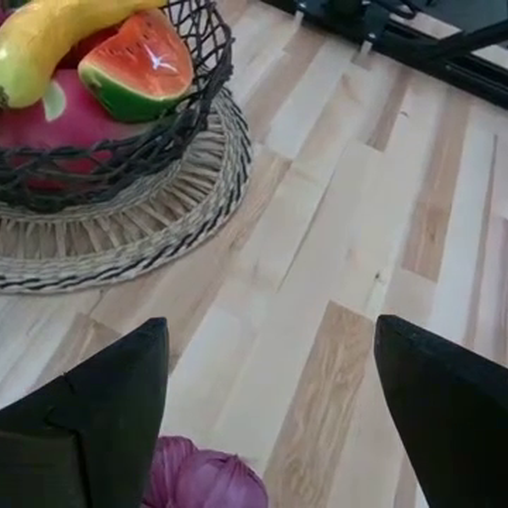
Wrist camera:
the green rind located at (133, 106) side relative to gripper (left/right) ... left
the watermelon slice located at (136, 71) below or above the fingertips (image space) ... above
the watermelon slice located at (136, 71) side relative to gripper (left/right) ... left
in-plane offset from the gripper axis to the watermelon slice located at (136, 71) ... left by 0.078 m, up by 0.071 m
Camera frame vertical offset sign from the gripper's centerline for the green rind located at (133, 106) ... up
